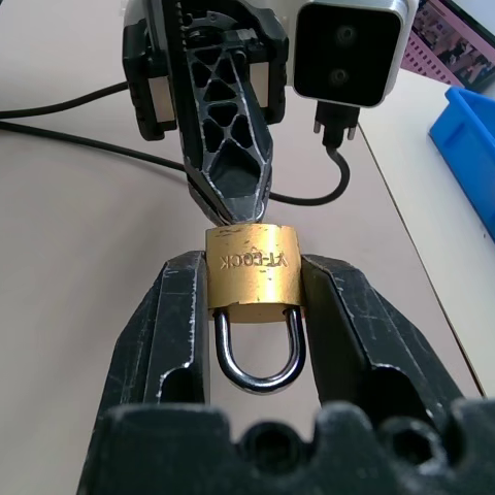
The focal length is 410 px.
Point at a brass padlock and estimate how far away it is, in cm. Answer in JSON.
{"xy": [252, 258], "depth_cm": 9.6}
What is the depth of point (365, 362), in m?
0.062
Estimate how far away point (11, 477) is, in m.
0.161
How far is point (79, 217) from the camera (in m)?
0.250
